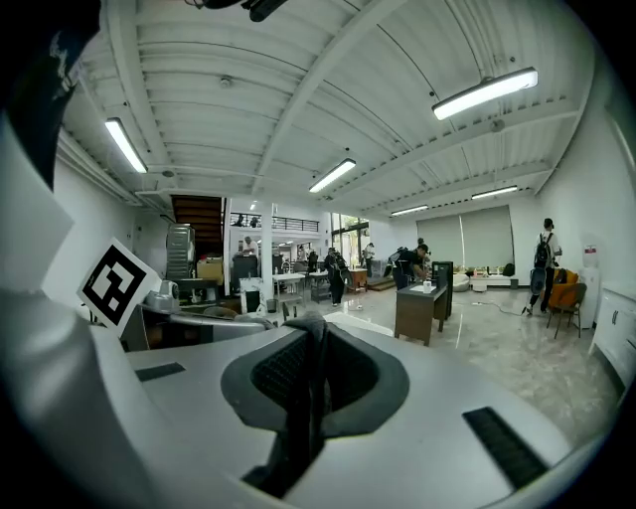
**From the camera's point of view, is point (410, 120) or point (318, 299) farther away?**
Point (318, 299)

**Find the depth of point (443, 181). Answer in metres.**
Approx. 2.77 metres

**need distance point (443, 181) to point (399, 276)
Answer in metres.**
Approx. 2.51 metres

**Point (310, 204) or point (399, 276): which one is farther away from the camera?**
Point (310, 204)

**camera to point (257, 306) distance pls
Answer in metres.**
Approx. 2.81 metres

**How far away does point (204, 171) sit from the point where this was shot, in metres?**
Approx. 2.37 metres

